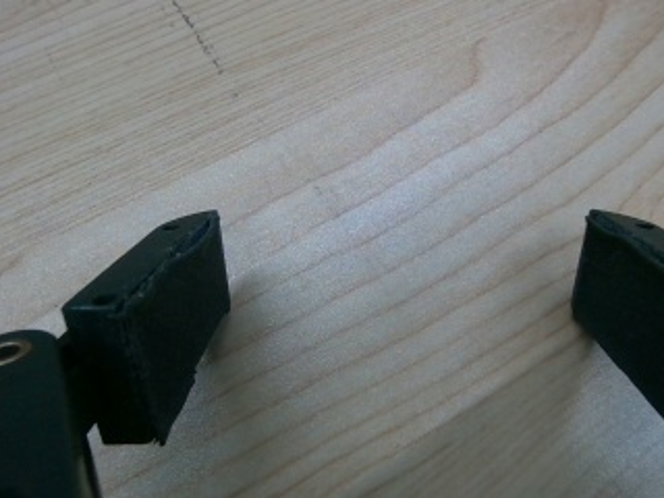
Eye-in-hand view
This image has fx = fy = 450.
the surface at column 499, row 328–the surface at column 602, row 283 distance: 2.7cm
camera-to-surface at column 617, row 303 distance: 8.1cm
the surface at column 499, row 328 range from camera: 10.4cm
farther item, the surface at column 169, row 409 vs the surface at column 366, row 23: the surface at column 366, row 23
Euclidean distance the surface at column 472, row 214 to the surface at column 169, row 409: 8.3cm
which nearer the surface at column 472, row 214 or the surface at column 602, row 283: the surface at column 602, row 283
